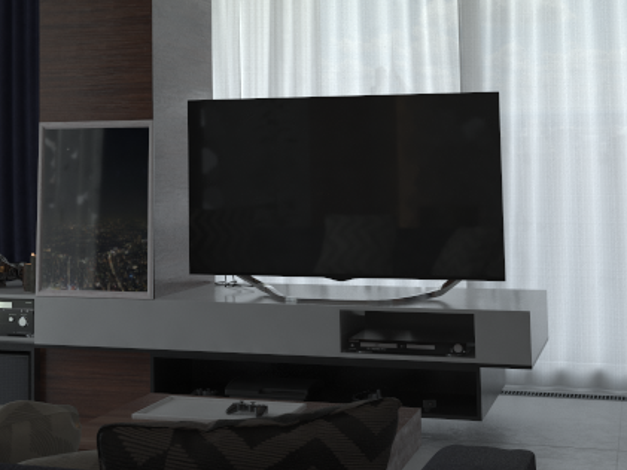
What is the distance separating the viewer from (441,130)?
16.7ft

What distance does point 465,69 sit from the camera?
20.9 feet

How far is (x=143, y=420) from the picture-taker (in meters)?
3.59

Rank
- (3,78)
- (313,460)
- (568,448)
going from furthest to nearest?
(3,78)
(568,448)
(313,460)

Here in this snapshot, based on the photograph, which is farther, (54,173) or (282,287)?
(282,287)

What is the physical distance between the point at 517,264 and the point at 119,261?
6.71ft

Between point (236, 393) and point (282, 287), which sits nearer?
point (236, 393)

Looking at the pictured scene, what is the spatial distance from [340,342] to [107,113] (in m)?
1.28

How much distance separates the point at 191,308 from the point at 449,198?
1.07 metres

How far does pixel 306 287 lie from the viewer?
575 centimetres

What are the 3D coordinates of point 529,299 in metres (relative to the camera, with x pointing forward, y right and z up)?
(5.27, 0.81, -0.23)

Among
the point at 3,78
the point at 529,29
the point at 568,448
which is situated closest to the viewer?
the point at 568,448

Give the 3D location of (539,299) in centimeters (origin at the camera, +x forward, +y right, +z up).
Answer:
(531, 86, -24)

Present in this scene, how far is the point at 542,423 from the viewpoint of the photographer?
5530 millimetres

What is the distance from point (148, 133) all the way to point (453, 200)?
1204 mm

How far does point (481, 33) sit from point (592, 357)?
1.57 m

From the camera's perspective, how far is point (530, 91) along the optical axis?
6348 mm

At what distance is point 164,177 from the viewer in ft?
17.5

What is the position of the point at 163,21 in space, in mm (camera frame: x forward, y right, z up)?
(5302, -607, 865)

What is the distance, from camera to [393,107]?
16.8 ft

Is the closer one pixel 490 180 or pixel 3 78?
pixel 490 180

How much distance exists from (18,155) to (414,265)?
2626 millimetres

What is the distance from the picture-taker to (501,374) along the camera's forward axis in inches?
220
